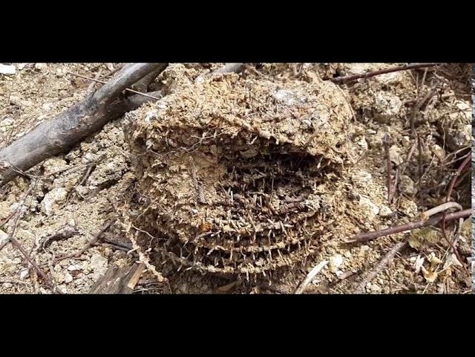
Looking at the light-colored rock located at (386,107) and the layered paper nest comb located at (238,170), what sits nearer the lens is the layered paper nest comb.
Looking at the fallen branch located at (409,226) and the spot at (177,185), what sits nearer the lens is the spot at (177,185).
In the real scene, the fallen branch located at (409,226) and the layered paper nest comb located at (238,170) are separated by 20.3 cm, point to point.
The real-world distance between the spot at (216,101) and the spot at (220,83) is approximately 2.9 cm.
